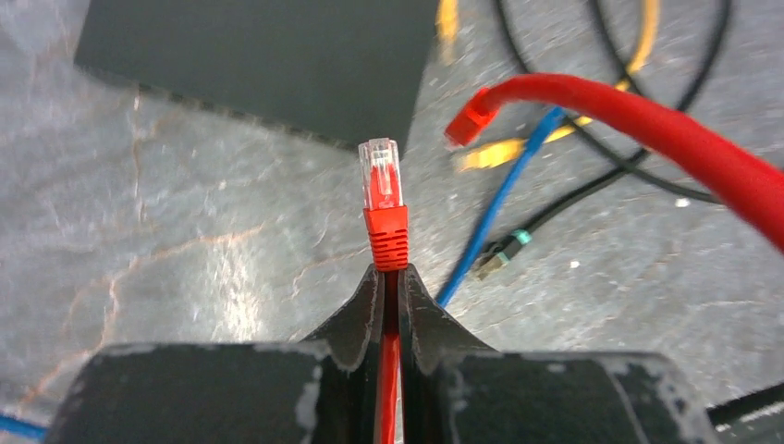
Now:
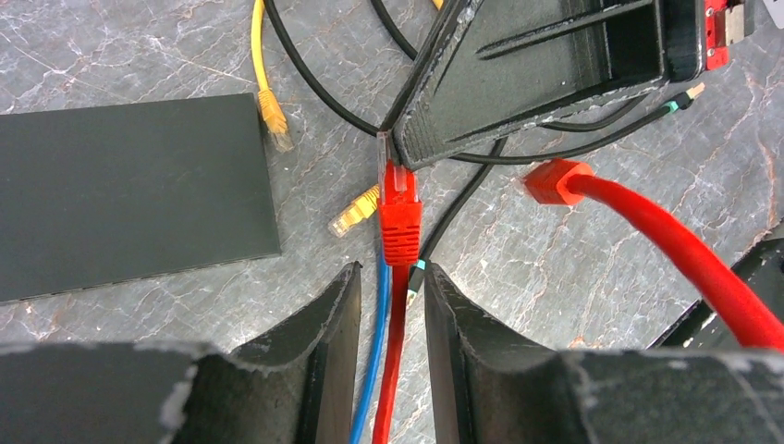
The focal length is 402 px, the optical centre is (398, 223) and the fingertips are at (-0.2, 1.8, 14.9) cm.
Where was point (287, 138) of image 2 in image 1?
[452, 49]
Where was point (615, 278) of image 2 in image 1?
[684, 336]
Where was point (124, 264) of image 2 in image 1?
[252, 99]
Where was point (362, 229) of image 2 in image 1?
[479, 177]
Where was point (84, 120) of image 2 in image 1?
out of view
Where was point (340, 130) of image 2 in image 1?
[498, 69]
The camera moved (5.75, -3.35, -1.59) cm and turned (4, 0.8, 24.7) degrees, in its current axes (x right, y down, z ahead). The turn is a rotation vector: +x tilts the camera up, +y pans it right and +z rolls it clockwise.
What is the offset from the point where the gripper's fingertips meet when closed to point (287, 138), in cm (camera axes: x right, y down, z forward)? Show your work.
Same point in image 1: (452, 49)
Lens distortion: small
With the camera's turn undone = (452, 49) rotated by (-4, -0.8, -24.7) degrees = (376, 76)
Parallax in x = 376 - 287 = 89 px
Pixels from centre = 376 - 398 = -22 px
Depth = (focal length × move right - pixels from centre × move ahead) / parallax = (402 × 5.75 - (-22) × (-1.59)) / 89 = (2311.5 - 34.98) / 89 = 2276.52 / 89 = 25.6 cm
Right of the camera = (x - centre x) × depth / focal length = (287 - 398) × 25.6 / 402 = -7.1 cm
Down from the camera = (y - centre y) × depth / focal length = (138 - 223) × 25.6 / 402 = -5.4 cm
Offset = (right, down, depth) - fingertips = (-7.1, -5.4, 25.6) - (-0.2, 1.8, 14.9) = (-6.9, -7.2, 10.7) cm
If I closed now, would that point be between the fingertips? no
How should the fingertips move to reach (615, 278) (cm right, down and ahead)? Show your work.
Same point in image 1: (684, 336)
Lens distortion: small
With the camera's turn undone = (684, 336) rotated by (-4, -0.8, -24.7) degrees = (706, 235)
Parallax in x = 706 - 615 = 91 px
Pixels from centre = 706 - 398 = 308 px
Depth = (focal length × move right - pixels from centre × move ahead) / parallax = (402 × 5.75 - 308 × (-1.59)) / 91 = (2311.5 - (-489.72)) / 91 = 2801.22 / 91 = 30.8 cm
Right of the camera = (x - centre x) × depth / focal length = (615 - 398) × 30.8 / 402 = 16.6 cm
Down from the camera = (y - centre y) × depth / focal length = (278 - 223) × 30.8 / 402 = 4.2 cm
Offset = (right, down, depth) - fingertips = (16.6, 4.2, 30.8) - (-0.2, 1.8, 14.9) = (16.8, 2.4, 15.9) cm
If I closed now, would that point be between the fingertips? no
